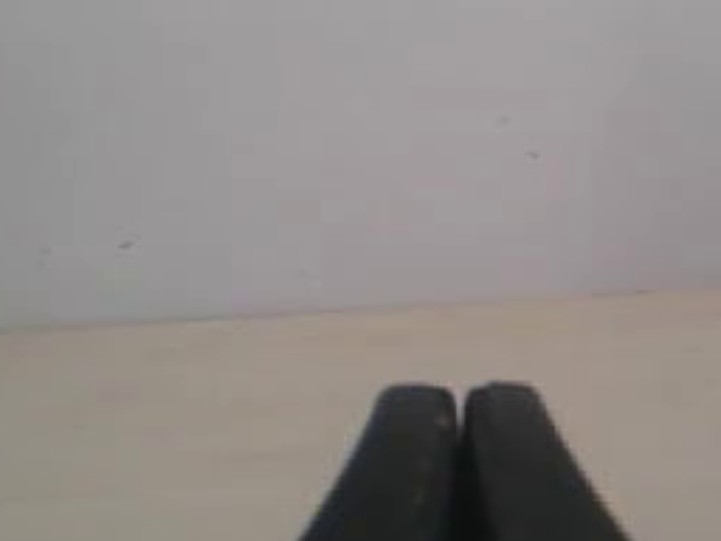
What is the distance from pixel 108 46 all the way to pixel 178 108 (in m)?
0.045

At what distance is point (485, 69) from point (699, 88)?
4.33 inches

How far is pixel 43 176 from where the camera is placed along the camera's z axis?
27.62 inches

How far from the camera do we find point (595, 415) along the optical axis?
2.042 ft

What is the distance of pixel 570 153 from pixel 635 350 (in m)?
0.105

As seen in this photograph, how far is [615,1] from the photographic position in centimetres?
66.6

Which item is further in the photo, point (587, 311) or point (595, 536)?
point (587, 311)

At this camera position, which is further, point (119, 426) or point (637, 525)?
point (119, 426)

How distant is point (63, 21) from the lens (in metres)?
0.668

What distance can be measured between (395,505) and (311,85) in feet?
1.961

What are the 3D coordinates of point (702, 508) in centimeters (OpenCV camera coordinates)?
(13.4, 9.2, 55.3)

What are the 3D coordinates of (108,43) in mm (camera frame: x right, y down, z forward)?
(-122, -110, 673)

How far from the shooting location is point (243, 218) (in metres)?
0.713

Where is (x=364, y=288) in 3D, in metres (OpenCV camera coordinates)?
(0.002, 0.009, 0.732)

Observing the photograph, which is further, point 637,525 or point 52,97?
point 52,97

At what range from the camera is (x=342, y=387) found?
26.01 inches

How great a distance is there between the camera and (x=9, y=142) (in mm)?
694

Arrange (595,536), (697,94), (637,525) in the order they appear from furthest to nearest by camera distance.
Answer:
(697,94)
(637,525)
(595,536)

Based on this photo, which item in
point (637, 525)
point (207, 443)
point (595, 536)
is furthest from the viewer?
point (207, 443)

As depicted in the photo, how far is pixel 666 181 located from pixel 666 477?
189 millimetres

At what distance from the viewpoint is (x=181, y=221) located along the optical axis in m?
0.713

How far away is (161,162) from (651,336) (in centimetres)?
25.9

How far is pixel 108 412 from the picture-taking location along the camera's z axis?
652mm
